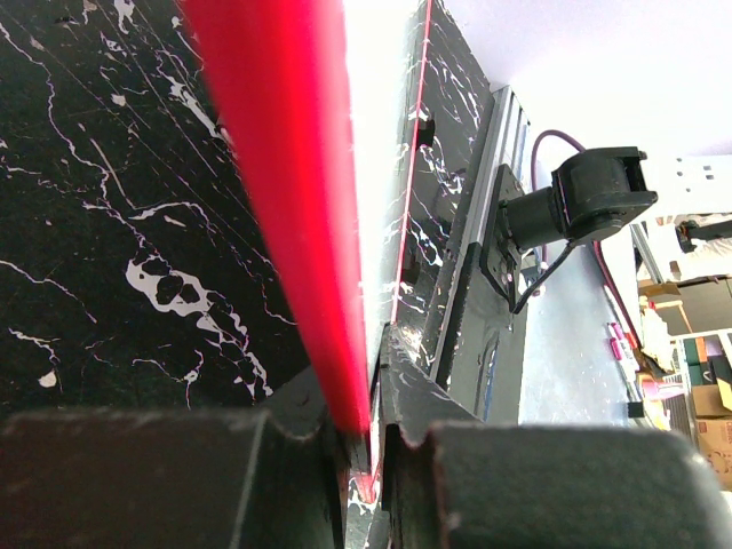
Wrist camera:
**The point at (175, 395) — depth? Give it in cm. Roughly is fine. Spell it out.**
twenty centimetres

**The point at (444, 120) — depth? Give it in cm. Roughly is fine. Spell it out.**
fifty centimetres

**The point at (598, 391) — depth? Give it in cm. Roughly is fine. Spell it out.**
sixty-seven centimetres

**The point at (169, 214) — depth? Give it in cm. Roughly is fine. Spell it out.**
twenty-two centimetres

